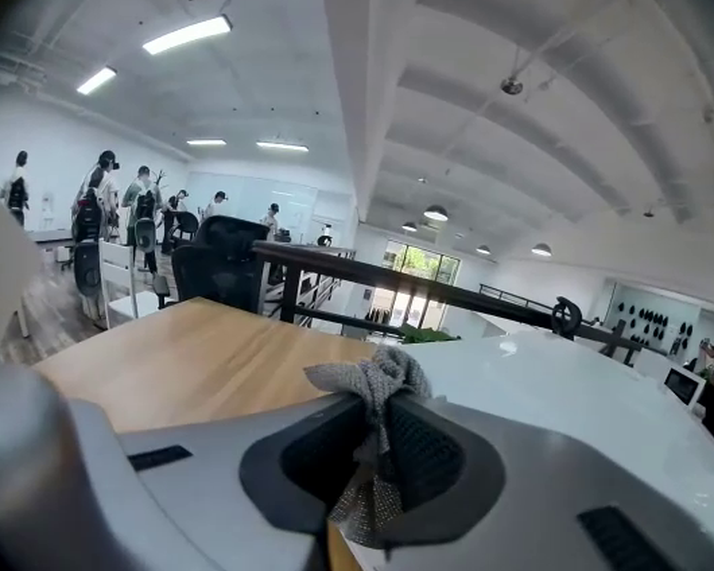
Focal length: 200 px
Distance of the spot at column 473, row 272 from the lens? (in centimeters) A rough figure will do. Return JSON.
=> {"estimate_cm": 595}
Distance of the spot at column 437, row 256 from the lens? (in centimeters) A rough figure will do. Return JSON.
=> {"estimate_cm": 593}
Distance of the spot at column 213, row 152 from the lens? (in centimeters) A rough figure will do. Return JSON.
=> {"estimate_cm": 452}
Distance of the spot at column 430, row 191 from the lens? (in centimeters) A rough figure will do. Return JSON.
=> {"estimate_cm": 507}
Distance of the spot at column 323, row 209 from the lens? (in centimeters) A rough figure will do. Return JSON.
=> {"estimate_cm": 509}
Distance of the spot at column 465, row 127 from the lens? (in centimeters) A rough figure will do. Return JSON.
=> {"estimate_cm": 272}
